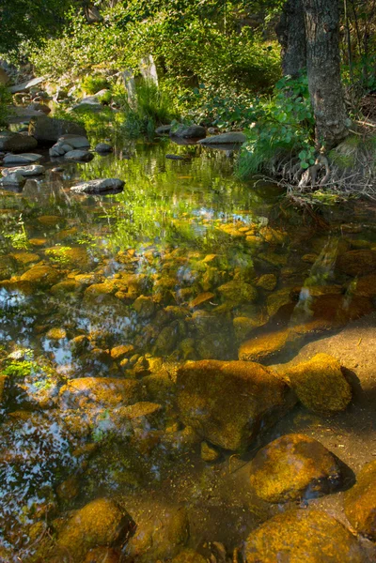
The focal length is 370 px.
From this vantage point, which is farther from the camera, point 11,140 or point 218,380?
point 11,140

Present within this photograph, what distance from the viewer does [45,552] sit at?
122 centimetres

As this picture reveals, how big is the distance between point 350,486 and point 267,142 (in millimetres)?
4504

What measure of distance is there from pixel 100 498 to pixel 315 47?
15.1 ft

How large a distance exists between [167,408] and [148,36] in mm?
9941

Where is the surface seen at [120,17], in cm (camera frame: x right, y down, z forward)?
(-91, -359, 500)

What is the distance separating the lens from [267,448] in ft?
4.89

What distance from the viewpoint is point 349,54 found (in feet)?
15.8

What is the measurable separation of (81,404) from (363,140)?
431cm

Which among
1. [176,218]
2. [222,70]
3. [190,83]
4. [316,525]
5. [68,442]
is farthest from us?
[190,83]

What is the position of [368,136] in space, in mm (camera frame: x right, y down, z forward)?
(2146, -1732, 4387)

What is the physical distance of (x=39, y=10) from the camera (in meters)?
11.5

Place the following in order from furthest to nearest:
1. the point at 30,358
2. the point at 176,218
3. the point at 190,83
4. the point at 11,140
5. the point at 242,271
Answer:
the point at 190,83 → the point at 11,140 → the point at 176,218 → the point at 242,271 → the point at 30,358

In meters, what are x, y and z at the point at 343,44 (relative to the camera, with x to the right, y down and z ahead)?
(2.33, -3.55, 5.50)

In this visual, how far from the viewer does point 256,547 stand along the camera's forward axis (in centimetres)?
117

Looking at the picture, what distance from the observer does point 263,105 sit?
5.48 metres

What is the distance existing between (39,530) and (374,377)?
1.59 meters

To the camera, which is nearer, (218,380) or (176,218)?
(218,380)

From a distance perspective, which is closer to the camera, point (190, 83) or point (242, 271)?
point (242, 271)

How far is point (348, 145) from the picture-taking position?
4.41 m

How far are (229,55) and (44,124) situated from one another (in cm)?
535

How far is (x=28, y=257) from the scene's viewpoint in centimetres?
341

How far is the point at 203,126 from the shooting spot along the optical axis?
12055mm
